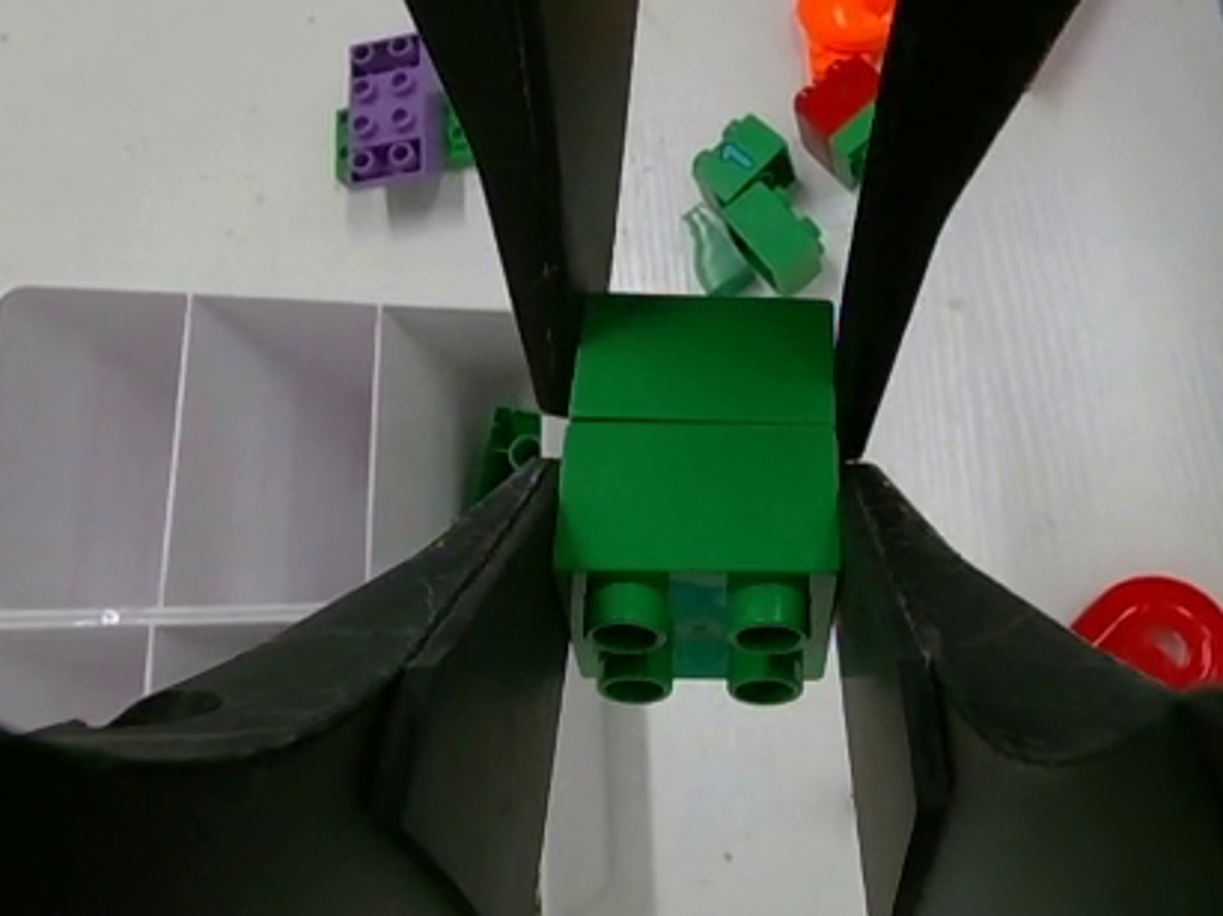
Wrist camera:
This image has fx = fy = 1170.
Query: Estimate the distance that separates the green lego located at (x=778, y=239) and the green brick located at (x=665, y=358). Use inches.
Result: 10.8
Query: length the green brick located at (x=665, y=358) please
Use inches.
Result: 1.2
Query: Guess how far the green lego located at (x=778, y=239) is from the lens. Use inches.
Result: 16.2
